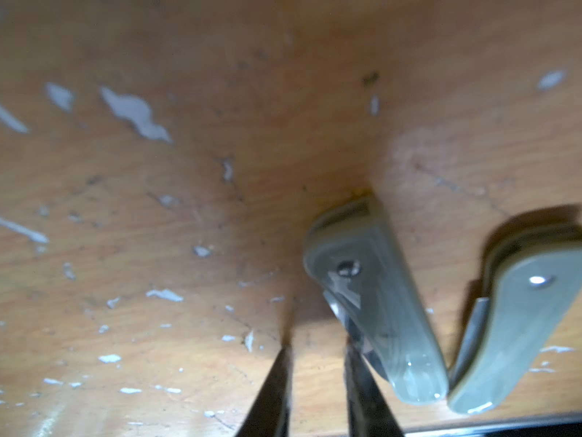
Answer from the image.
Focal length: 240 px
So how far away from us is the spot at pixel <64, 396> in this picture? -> 12.2cm
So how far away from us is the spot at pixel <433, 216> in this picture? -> 5.3cm
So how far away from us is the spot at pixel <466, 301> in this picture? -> 7.1cm
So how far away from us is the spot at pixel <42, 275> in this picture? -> 7.1cm
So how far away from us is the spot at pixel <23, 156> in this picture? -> 5.1cm
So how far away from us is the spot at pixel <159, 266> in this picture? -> 6.7cm
